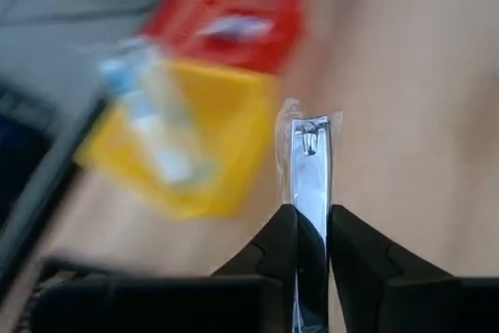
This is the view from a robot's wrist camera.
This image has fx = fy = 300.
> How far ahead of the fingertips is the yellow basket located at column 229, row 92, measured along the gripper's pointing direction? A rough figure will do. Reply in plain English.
About 160 mm, forward only.
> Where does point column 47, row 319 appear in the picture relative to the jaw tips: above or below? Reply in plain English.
In the picture, point column 47, row 319 is below the jaw tips.
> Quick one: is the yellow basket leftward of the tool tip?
Yep
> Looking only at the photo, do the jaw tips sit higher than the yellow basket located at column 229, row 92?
Nope.
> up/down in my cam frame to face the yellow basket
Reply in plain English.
Camera frame says up.
